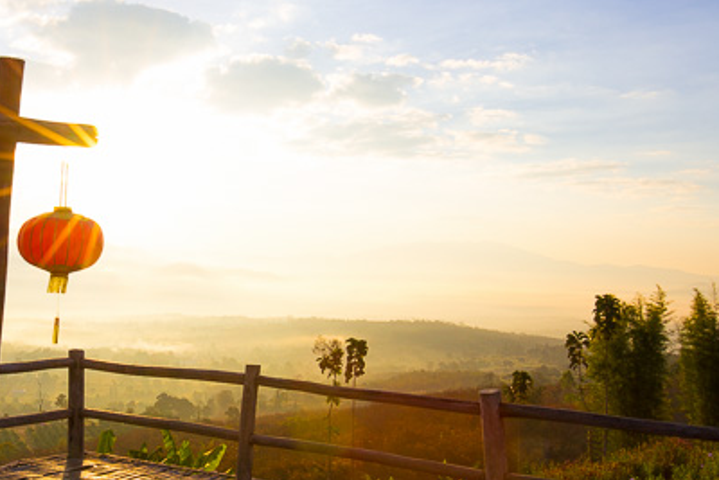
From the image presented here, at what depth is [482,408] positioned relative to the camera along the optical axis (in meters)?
5.93

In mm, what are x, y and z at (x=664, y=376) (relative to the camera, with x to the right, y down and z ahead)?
(10422, 4884, 32111)

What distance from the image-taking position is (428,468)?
5895 mm

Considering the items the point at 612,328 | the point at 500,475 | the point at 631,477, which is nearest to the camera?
the point at 500,475

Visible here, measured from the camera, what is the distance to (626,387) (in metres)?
31.4

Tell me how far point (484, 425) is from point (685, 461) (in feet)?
37.8

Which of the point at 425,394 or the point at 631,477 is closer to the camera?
the point at 425,394

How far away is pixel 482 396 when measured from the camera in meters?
5.91

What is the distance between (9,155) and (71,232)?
1.82m

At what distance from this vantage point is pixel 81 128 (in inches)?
205

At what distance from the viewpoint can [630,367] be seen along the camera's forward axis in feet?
103

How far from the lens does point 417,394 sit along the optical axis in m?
6.40

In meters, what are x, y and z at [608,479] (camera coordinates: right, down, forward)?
(4.10, 4.11, 15.27)

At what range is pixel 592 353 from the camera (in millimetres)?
32409

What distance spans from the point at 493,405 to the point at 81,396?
11.7ft

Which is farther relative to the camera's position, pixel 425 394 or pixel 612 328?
pixel 612 328

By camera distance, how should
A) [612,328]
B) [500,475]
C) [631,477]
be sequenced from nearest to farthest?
[500,475], [631,477], [612,328]

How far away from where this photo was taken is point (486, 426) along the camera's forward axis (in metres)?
5.93

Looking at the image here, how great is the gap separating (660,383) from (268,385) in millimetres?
27388

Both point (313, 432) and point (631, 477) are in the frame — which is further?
point (313, 432)

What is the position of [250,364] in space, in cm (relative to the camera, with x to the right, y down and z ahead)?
(-91, 103, 674)

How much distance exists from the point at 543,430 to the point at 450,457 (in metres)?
10.6

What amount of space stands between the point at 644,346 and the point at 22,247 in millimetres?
27829
